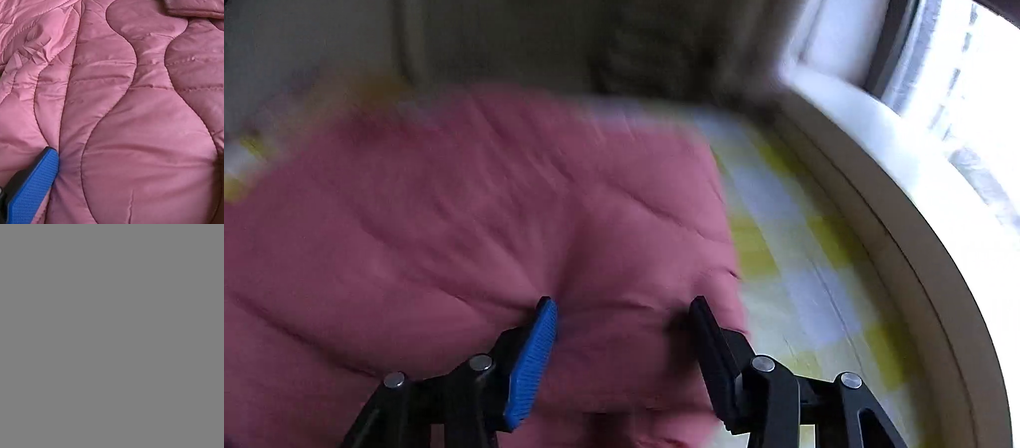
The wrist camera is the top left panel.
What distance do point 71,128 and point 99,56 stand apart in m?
0.051

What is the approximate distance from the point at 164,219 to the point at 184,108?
0.057 m

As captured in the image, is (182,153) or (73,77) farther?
(73,77)

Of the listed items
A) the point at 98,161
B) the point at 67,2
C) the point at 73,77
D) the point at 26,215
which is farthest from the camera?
the point at 67,2

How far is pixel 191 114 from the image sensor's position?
99mm

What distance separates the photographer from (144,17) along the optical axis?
0.141m

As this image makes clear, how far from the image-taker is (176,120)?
97mm

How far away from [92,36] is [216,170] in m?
0.115

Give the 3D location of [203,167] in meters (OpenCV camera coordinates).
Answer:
(0.042, 0.027, 0.087)

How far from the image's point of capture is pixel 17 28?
0.147m

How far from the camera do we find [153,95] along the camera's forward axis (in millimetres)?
106

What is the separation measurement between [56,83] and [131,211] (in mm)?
83

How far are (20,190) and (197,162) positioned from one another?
0.079 meters

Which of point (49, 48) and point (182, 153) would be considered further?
point (49, 48)

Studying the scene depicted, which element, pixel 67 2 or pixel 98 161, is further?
pixel 67 2

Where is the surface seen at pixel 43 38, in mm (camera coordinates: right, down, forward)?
(-51, -51, 134)

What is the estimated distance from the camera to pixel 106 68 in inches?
4.78

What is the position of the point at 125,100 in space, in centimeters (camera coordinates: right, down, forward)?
(0.7, -0.6, 10.8)

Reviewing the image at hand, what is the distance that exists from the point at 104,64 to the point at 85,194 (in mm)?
76

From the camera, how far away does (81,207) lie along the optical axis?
3.41 inches

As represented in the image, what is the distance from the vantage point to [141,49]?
123 millimetres

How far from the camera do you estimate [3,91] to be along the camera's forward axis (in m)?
0.116

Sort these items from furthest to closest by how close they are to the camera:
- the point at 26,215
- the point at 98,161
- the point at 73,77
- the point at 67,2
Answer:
the point at 67,2 > the point at 73,77 > the point at 98,161 > the point at 26,215
